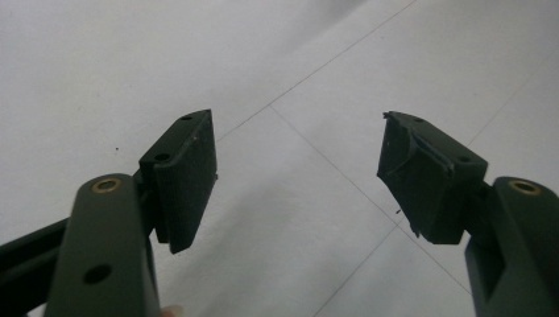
1. From the camera, how far is the surface at (x=361, y=246)? Answer in a sentence.
The distance between the lens and the surface at (x=361, y=246) is 13 cm.
2. What depth does the camera see the surface at (x=264, y=152) at? Answer in a sentence.
The estimated depth of the surface at (x=264, y=152) from the camera is 15 cm.
3. If you stretched a string from the surface at (x=371, y=153) straight to the surface at (x=264, y=116), how long would it be? Answer in a sentence.
From the surface at (x=371, y=153) to the surface at (x=264, y=116) it is 6 cm.
4. Where along the depth axis is the surface at (x=371, y=153), counting from the camera? Answer in a sentence.
Looking through the camera, the surface at (x=371, y=153) is about 15 cm away.
5. Is the surface at (x=264, y=116) nearer the camera than the surface at (x=301, y=42), or is it the reverse? Answer in a sentence.
For the surface at (x=264, y=116) versus the surface at (x=301, y=42), closer to the camera is the surface at (x=264, y=116).
6. Judge whether the surface at (x=63, y=131) lies more than 30 cm away from the camera. True or false?
false
7. How far apart, point to point, are the surface at (x=63, y=131) and the surface at (x=318, y=180)? Answer in a sentence.
The straight-line distance between the surface at (x=63, y=131) and the surface at (x=318, y=180) is 14 cm.
